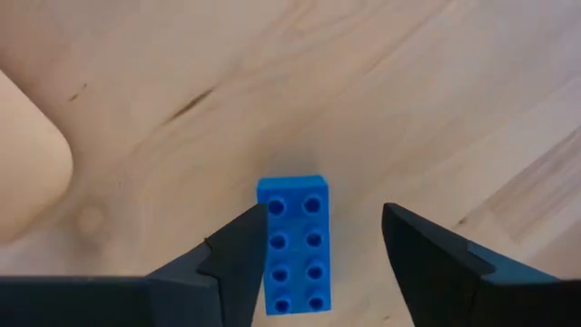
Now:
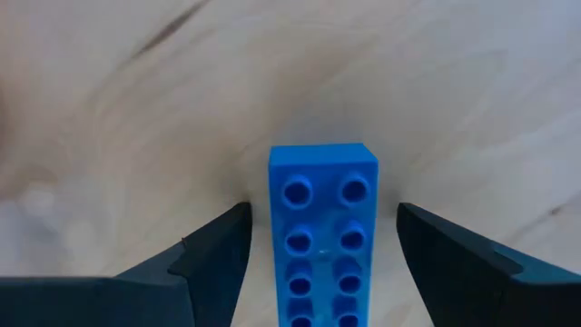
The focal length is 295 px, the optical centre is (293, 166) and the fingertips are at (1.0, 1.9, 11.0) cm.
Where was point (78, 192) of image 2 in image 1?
[121, 213]
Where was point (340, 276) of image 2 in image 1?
[308, 267]
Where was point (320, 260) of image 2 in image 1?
[293, 254]
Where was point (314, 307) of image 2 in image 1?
[290, 291]
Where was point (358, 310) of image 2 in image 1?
[322, 293]
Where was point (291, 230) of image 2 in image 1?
[273, 233]
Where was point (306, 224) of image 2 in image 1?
[282, 229]
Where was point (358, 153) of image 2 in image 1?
[312, 179]
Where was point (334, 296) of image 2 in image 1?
[304, 282]
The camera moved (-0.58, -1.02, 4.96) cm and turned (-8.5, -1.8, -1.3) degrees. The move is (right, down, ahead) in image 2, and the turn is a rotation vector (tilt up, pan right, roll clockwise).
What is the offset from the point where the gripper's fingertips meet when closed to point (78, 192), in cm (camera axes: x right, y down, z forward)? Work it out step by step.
Match in image 1: (121, 213)
Lens distortion: small
Without the rotation = (121, 213) rotated by (8.5, 1.8, 1.3) degrees = (135, 165)
Disparity in x = 135 - 78 = 57 px
Pixels from centre = 135 - 293 = -158 px
Depth = (focal length * move right - pixels from centre * move ahead) / disparity = (295 * (-0.58) - (-158) * 4.96) / 57 = (-171.1 - (-783.68)) / 57 = 612.58 / 57 = 10.7 cm
Right of the camera = (x - centre x) * depth / focal length = (78 - 293) * 10.7 / 295 = -7.8 cm
Down from the camera = (y - centre y) * depth / focal length = (192 - 166) * 10.7 / 295 = 0.9 cm
From the fingertips = (right, down, depth) - fingertips = (-7.8, 0.9, 10.7) - (1.0, 1.9, 11.0) = (-8.8, -1.0, -0.3) cm
Between the fingers? no
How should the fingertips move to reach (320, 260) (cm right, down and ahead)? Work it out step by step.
Match in image 1: (293, 254)
Lens distortion: small
Without the rotation = (293, 254) rotated by (8.5, 1.8, 1.3) degrees = (301, 208)
Disparity in y = 208 - 260 = -52 px
Pixels from centre = 208 - 166 = 42 px
Depth = (focal length * move down - pixels from centre * move ahead) / disparity = (295 * (-1.02) - 42 * 4.96) / (-52) = (-300.9 - 208.32) / (-52) = -509.22 / (-52) = 9.8 cm
Right of the camera = (x - centre x) * depth / focal length = (320 - 293) * 9.8 / 295 = 0.9 cm
Down from the camera = (y - centre y) * depth / focal length = (260 - 166) * 9.8 / 295 = 3.1 cm
From the fingertips = (right, down, depth) - fingertips = (0.9, 3.1, 9.8) - (1.0, 1.9, 11.0) = (-0.1, 1.2, -1.2) cm
Between the fingers? yes
